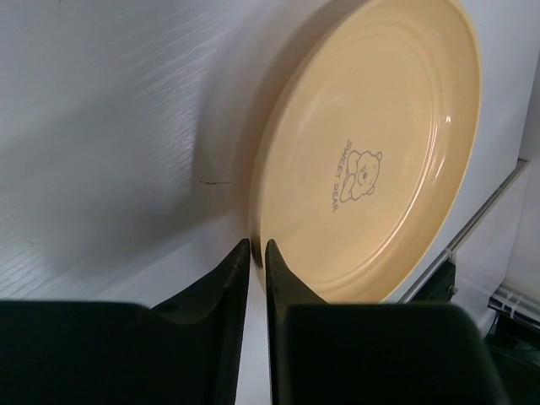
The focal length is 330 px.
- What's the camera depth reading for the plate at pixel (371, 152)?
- approximately 0.201 m
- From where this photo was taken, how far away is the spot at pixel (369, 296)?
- approximately 0.242 m
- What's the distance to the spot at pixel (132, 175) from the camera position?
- approximately 0.125 m
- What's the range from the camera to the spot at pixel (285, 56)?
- approximately 0.147 m
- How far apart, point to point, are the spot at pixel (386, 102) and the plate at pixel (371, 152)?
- approximately 0.030 m
